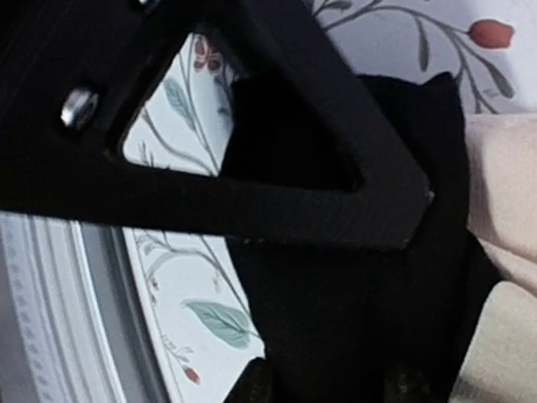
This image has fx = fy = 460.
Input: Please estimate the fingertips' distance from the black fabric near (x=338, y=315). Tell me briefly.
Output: The black fabric near (x=338, y=315) sits 0.017 metres from the gripper's fingertips.
